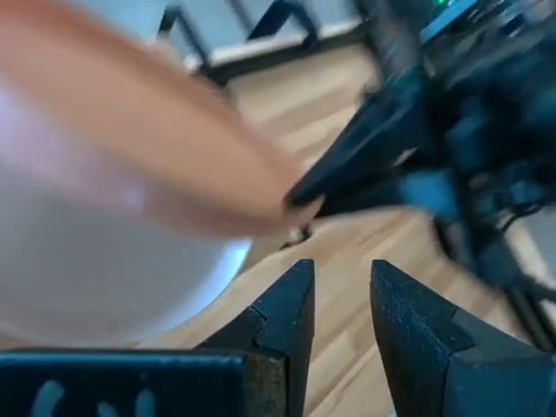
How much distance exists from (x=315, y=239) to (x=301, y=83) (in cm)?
24.2

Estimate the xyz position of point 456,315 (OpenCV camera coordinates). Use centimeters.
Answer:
(3.4, 2.1, 6.8)

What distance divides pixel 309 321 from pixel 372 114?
5.71 inches

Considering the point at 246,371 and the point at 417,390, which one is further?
the point at 417,390

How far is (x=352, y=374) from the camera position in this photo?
0.479 m

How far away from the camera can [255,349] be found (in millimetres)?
59

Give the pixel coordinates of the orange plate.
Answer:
(92,127)

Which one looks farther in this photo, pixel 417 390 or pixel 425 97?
pixel 425 97

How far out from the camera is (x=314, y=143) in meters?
0.555

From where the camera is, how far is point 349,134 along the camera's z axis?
7.64 inches

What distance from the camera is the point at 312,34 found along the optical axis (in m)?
0.580

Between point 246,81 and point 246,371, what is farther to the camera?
point 246,81

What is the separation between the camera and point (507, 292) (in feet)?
2.247

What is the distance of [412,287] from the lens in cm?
8.3

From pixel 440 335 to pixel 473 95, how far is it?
142mm

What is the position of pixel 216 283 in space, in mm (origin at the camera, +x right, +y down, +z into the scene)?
(-40, 49, 252)

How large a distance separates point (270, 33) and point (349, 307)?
44.3cm

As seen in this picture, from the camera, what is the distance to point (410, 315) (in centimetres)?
7.0
